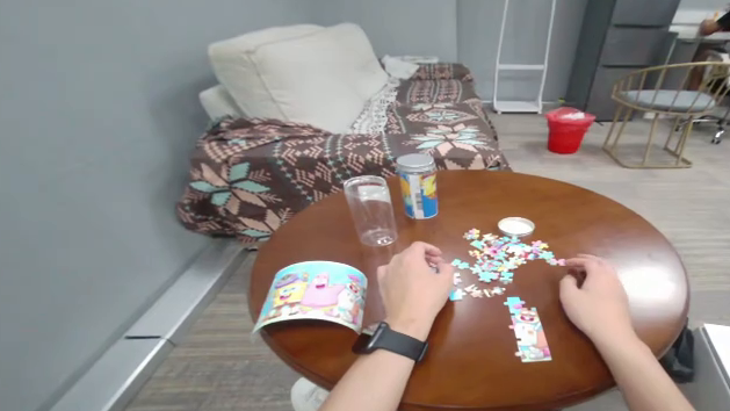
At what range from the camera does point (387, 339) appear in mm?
314

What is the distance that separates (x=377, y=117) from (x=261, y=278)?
147.9 centimetres

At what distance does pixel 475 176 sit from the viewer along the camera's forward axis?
25.85 inches

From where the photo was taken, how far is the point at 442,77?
264.3 centimetres

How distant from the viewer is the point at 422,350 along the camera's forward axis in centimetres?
31.3

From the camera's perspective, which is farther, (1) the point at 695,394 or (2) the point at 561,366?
(1) the point at 695,394

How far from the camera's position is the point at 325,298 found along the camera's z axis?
388 mm

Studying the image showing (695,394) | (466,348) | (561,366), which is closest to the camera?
(561,366)

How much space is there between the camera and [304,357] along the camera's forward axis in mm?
365

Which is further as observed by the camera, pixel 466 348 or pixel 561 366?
pixel 466 348

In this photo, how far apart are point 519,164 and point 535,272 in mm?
1911

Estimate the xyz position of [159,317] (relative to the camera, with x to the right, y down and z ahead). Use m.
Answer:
(-0.552, 0.426, 1.189)

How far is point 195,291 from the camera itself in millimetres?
1297

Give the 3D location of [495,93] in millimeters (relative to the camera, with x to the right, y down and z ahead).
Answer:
(1138, -1319, 3184)

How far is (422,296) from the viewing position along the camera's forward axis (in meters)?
0.355

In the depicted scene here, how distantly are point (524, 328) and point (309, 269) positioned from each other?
0.255 meters

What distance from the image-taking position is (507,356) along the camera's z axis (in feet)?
1.025

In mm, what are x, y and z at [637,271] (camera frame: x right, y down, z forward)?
(343, 109, 381)

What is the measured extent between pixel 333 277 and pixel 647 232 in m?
0.468

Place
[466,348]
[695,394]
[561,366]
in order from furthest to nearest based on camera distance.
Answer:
1. [695,394]
2. [466,348]
3. [561,366]

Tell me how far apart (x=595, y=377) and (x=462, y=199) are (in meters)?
0.430

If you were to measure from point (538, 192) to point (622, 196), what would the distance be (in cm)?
140.6
